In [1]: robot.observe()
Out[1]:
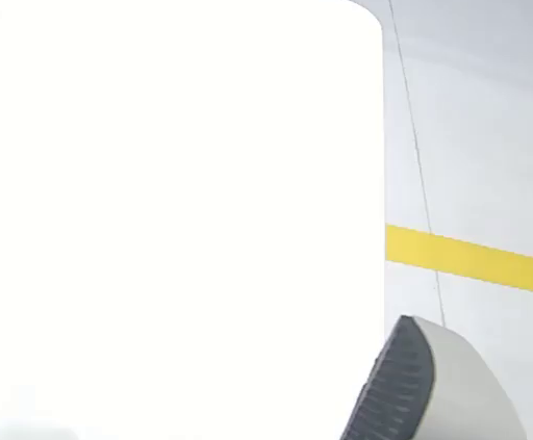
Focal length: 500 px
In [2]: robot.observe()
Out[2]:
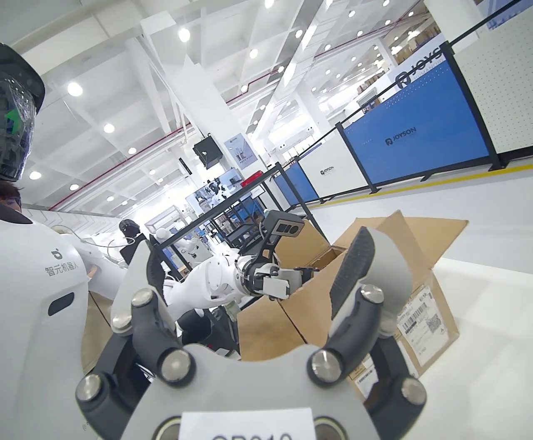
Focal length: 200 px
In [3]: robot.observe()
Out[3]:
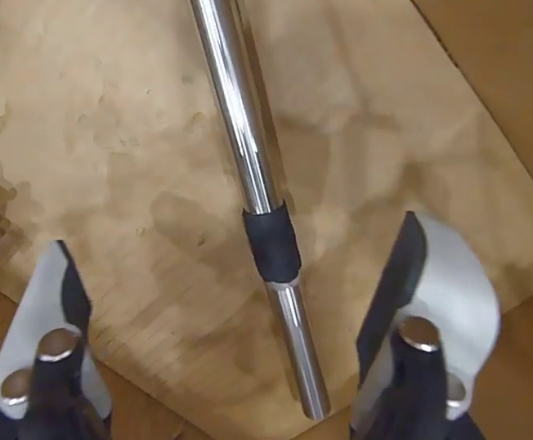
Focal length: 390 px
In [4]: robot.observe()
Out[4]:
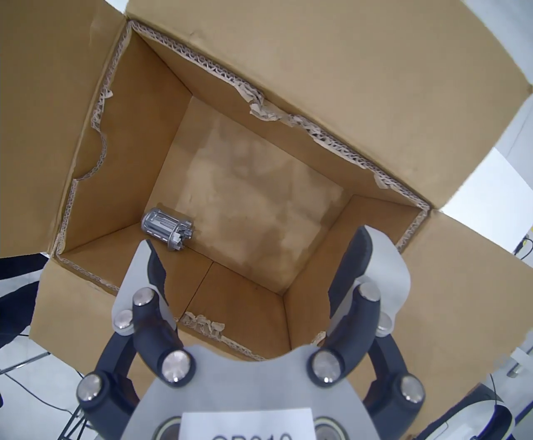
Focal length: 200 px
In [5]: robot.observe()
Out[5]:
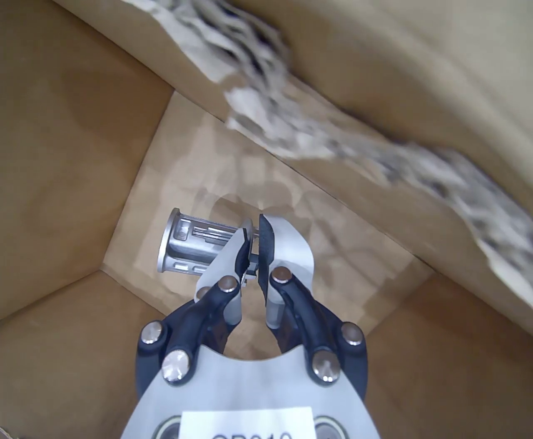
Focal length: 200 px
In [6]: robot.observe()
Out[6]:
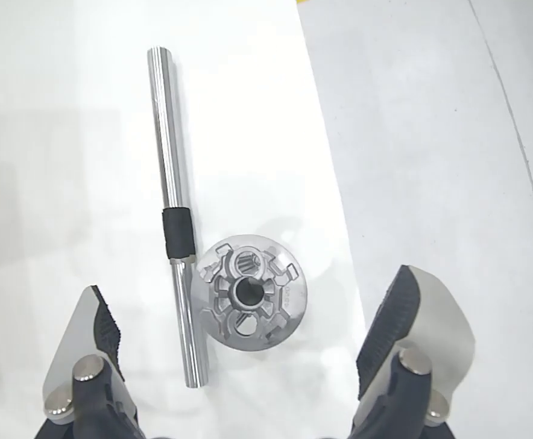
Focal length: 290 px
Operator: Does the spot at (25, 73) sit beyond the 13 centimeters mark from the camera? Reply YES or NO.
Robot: YES
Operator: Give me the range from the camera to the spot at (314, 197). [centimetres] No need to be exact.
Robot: approx. 19 centimeters
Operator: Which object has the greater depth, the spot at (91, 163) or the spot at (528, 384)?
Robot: the spot at (528, 384)
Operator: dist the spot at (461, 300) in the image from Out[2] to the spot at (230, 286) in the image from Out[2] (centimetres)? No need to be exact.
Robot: approx. 47 centimeters
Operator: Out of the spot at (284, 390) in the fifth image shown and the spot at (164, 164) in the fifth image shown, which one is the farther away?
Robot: the spot at (164, 164) in the fifth image shown
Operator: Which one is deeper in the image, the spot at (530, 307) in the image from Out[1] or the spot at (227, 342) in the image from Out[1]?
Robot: the spot at (530, 307) in the image from Out[1]
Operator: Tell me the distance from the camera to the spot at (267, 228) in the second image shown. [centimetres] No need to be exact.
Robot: approx. 34 centimeters
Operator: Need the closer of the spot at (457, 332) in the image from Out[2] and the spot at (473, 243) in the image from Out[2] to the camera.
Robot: the spot at (457, 332) in the image from Out[2]
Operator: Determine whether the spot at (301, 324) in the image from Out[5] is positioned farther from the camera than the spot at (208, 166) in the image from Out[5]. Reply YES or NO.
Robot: NO
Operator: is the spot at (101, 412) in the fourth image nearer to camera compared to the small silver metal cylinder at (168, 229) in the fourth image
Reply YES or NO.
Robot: YES
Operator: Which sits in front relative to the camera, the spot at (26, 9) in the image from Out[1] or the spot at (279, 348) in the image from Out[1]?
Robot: the spot at (279, 348) in the image from Out[1]
